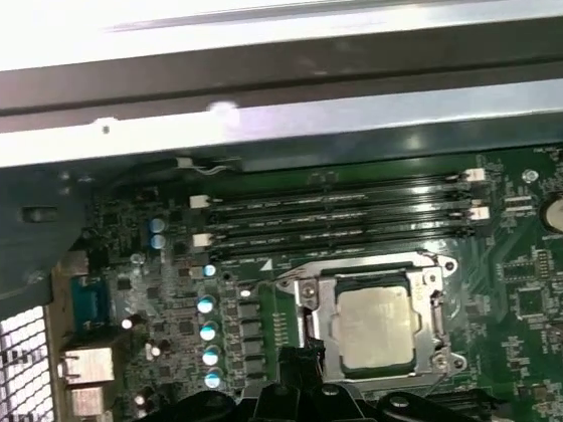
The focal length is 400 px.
What's the range from the camera to the spot at column 557, row 226? Use a full sentence.
The distance from the camera to the spot at column 557, row 226 is 22.6 centimeters.
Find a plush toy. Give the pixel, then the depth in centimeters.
I can't see the plush toy here.
The cpu is how far from the camera? Use a full sentence.
The camera sees the cpu at a depth of 22.1 centimeters.
